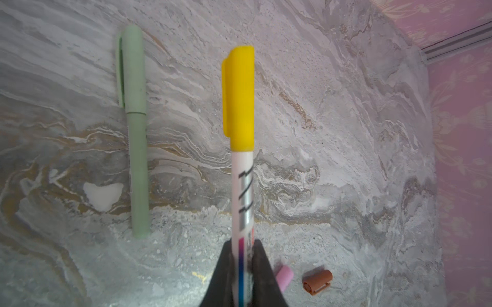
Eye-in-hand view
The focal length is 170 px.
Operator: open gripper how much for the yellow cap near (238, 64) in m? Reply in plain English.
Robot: Maybe 0.013 m.
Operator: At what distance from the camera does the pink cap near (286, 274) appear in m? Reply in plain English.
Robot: Around 0.176 m.
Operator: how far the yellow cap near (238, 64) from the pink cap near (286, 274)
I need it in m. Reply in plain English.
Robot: Somewhere around 0.190 m.
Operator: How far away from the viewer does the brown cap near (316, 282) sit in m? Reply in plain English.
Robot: The brown cap near (316, 282) sits about 0.201 m away.
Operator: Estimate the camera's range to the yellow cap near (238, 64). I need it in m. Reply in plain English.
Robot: That's 0.070 m.
